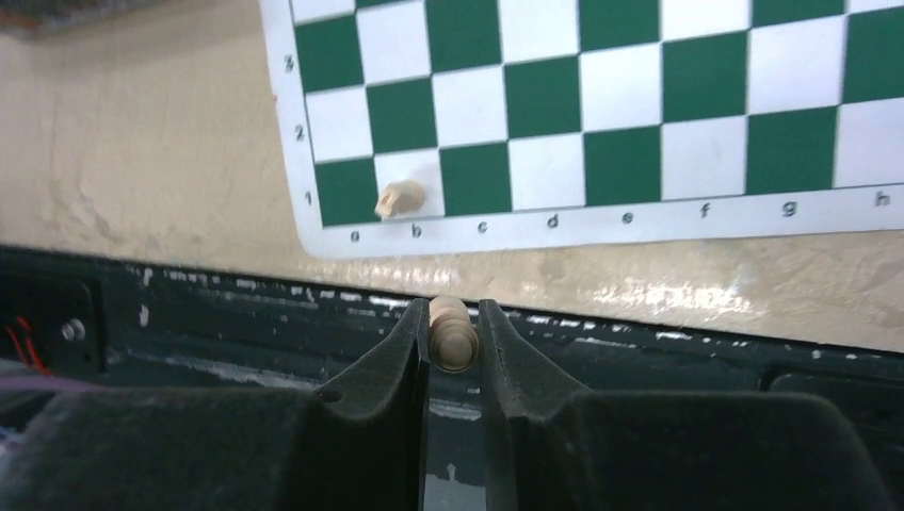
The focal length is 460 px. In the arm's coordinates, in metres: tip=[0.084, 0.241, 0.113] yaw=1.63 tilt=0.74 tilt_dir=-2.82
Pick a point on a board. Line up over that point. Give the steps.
Board: at (588, 121)
Spot straight below the gripper: (504, 254)
Offset right in the picture ~ 0.042 m
Offset up in the picture ~ 0.068 m
Picture right, in the arm's axes = (cos(yaw), sin(yaw)) = (cos(1.63), sin(1.63)) = (-0.059, 0.998)
Picture up, in the arm's axes = (-sin(yaw), cos(yaw)) = (-0.998, -0.059)
Move = offset right * picture right + offset up * picture up = 0.042 * (-0.059, 0.998) + 0.068 * (-0.998, -0.059) = (-0.070, 0.038) m
Target = tip + move = (0.084, 0.241) + (-0.070, 0.038) = (0.014, 0.279) m
Distance to move = sqrt((-0.070)**2 + 0.038**2) = 0.080 m
Lined up before moving (within 0.02 m)? 0.080 >= 0.02, so no
